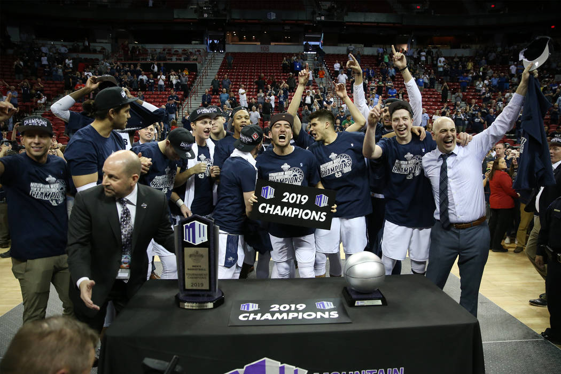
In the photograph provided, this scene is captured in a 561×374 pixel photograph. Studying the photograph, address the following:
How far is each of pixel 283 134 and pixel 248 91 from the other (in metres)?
18.6

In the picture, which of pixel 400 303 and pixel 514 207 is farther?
pixel 514 207

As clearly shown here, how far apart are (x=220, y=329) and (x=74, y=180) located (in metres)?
1.76

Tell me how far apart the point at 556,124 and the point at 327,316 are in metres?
18.6

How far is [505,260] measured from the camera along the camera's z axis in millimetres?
6156

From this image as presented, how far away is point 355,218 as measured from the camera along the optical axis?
12.8 ft

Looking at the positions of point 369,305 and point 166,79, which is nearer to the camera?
point 369,305

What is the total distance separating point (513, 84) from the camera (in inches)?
836

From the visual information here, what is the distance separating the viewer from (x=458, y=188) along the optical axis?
10.8ft

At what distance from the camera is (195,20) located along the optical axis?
29203mm

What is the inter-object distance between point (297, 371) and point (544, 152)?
2.68 metres

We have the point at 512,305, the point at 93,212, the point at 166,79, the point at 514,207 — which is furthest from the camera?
the point at 166,79

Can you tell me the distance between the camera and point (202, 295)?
217cm

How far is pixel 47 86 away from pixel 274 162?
20.8m

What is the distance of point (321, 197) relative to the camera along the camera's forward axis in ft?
10.3

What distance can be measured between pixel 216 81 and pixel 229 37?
49.3 ft

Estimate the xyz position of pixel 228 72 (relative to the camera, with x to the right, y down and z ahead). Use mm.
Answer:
(-3184, -6972, 24031)

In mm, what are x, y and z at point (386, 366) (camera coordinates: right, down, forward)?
(521, 880, 1931)

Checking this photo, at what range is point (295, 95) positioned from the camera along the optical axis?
4242 mm

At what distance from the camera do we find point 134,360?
1.85m

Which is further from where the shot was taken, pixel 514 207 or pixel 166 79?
pixel 166 79

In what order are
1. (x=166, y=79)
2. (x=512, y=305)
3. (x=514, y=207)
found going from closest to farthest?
(x=512, y=305) → (x=514, y=207) → (x=166, y=79)

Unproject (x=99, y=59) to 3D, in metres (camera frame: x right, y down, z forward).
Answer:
(-11.53, -8.10, 24.98)
